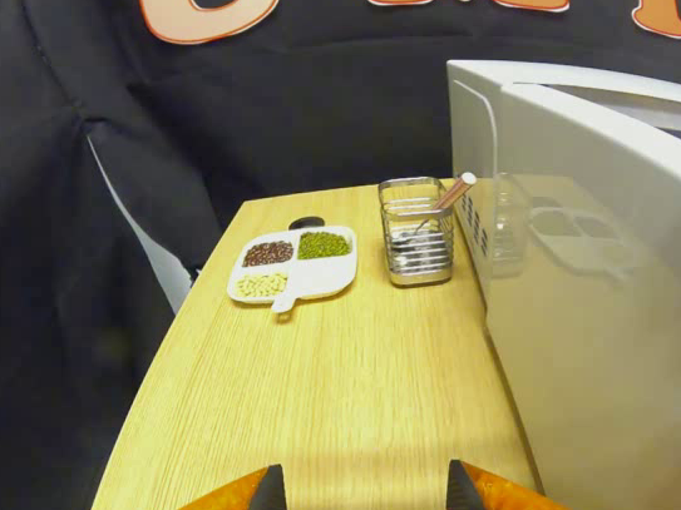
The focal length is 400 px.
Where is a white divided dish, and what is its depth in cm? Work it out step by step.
Pixel: (321, 276)
Endpoints: (229, 278), (356, 262)
Span in the image = sqrt((356 - 229)^2 + (278 - 262)^2) = 128 px
Real span ≈ 15.9 cm
Distance from the camera = focal length * real span / span in the image = 400 * 15.9 / 128 = 49.7 cm
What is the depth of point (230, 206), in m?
0.871
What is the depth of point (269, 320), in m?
0.427
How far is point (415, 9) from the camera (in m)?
0.483
